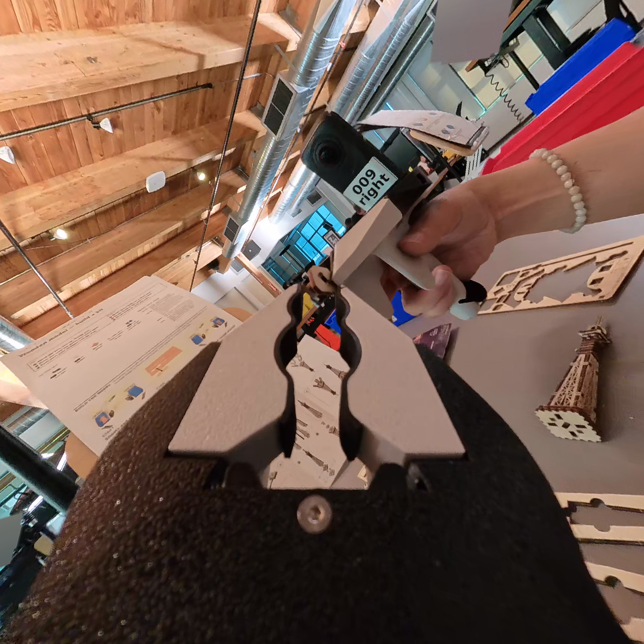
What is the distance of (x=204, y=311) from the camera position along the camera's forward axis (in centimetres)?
55.5

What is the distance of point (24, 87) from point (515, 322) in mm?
2968

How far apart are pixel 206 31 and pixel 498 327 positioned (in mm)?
3861

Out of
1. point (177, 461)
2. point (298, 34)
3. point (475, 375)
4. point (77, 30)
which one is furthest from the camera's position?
point (298, 34)

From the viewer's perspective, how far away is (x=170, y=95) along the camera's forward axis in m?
2.920

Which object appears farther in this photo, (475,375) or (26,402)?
(26,402)

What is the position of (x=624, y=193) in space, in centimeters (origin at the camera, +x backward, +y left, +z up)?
(-19.7, -20.7, 8.8)

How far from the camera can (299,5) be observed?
3.292 meters

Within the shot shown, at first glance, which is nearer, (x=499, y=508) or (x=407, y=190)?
(x=499, y=508)

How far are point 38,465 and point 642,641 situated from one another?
906 millimetres

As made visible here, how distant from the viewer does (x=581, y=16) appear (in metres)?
3.547

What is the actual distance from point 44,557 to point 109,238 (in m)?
3.717

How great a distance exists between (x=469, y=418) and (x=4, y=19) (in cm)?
327.4

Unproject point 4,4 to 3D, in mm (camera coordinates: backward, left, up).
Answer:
(-1703, 1957, 1958)

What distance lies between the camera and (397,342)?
97 mm

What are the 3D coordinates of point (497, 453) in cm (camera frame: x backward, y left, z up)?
(-6.5, -3.9, -2.9)

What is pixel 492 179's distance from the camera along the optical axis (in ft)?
0.718

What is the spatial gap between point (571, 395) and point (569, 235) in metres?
0.291

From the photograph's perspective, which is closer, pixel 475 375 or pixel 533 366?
pixel 533 366

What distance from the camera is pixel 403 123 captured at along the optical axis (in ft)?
3.444

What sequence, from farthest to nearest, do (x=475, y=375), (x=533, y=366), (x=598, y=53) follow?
1. (x=598, y=53)
2. (x=475, y=375)
3. (x=533, y=366)

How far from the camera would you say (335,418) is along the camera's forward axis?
1.356ft

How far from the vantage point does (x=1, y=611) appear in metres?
1.640
